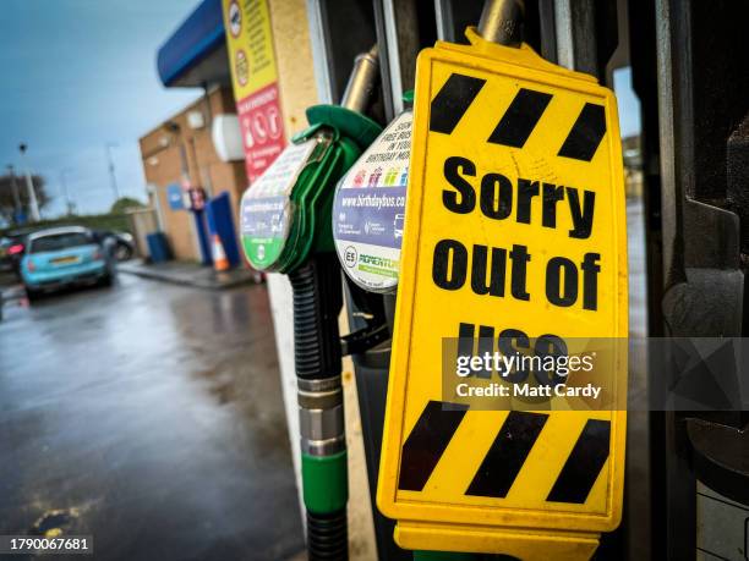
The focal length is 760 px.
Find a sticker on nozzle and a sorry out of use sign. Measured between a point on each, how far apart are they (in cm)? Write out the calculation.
Sticker on nozzle: at (375, 209), depth ≈ 53.4 cm
Sorry out of use sign: at (507, 289), depth ≈ 48.9 cm
Gap across the image ≈ 10.2 cm
Depth gap = 53.4 − 48.9 = 4.5 cm
Distance = √(gap across the image² + depth gap²) = √(10.2² + 4.5²) = 11.1 cm
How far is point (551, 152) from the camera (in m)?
0.494
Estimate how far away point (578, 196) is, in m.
0.495
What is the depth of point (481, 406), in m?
0.491
